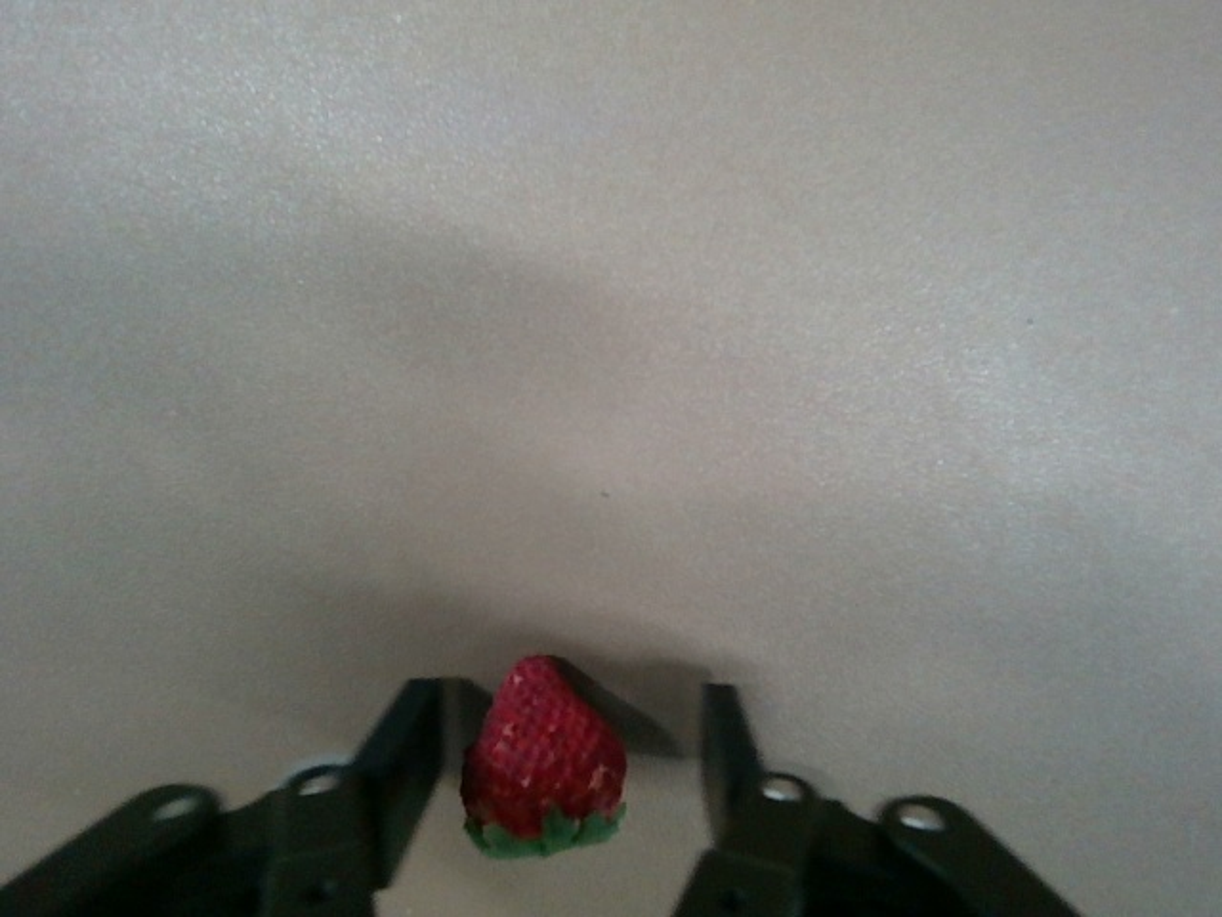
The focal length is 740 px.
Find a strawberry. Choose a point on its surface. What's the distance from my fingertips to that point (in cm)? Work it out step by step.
Where the fingertips would meet: at (570, 746), depth ≈ 16.4 cm
Strawberry: at (545, 765), depth ≈ 13.2 cm
Ahead = object depth - fingertip depth = 13.2 - 16.4 = -3.2 cm
Right of the fingertips ≈ -0.3 cm
Down from the fingertips ≈ -0.9 cm
Distance = √(ahead² + right² + down²) = √((-3.2)² + (-0.3)² + (-0.9)²) = 3.3 cm
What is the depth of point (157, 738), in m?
0.157
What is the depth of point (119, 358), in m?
0.144
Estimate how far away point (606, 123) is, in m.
0.137
